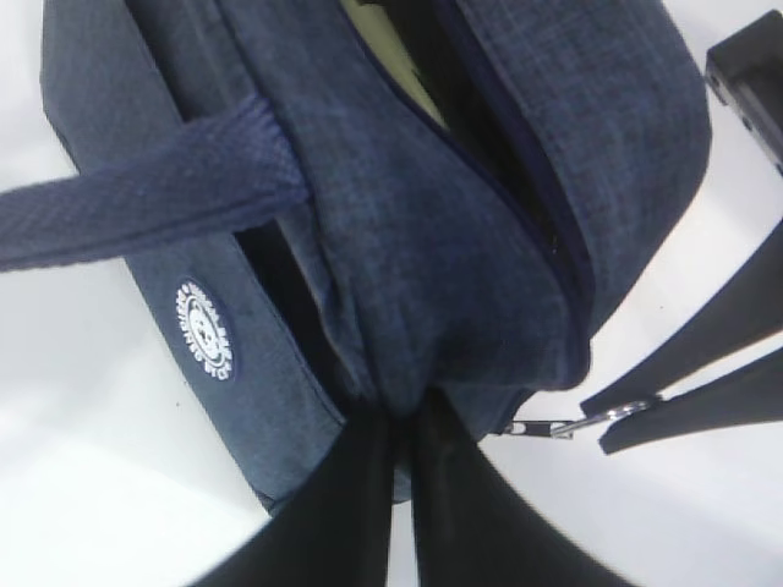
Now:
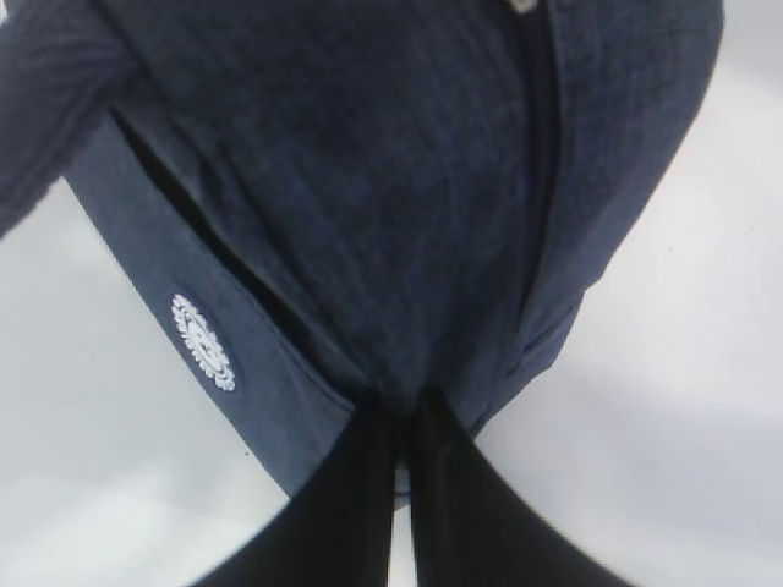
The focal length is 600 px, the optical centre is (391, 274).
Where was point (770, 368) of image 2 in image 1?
[651, 456]
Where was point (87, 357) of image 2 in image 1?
[55, 298]
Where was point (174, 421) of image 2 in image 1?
[125, 377]
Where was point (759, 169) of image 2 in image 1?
[687, 282]
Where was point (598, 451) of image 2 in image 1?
hidden
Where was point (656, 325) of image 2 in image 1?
[568, 396]
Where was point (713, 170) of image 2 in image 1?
[650, 273]
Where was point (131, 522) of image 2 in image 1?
[64, 462]
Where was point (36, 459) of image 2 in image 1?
out of view
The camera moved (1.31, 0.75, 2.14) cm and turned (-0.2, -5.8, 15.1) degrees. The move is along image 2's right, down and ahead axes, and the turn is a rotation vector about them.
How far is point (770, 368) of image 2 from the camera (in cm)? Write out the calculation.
Same point in image 1: (651, 456)
Lens distortion: small
With the camera's turn undone = (651, 456) rotated by (0.2, 5.8, -15.1) degrees = (767, 377)
Shift in y = 377 - 368 = 9 px, too small to triangulate
Depth by eye ≈ 24.0 cm
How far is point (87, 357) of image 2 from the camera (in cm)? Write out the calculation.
Same point in image 1: (55, 298)
Lens distortion: small
With the camera's turn undone = (55, 298) rotated by (0.2, 5.8, -15.1) degrees = (147, 370)
Shift in x = 147 - 87 = 60 px
Pixels from centre = 147 - 391 = -244 px
Depth = (focal length × move right - pixels from centre × move ahead) / shift = (600 × 1.31 - (-244) × 2.14) / 60 = (786 - (-522.16)) / 60 = 1308.16 / 60 = 21.8 cm
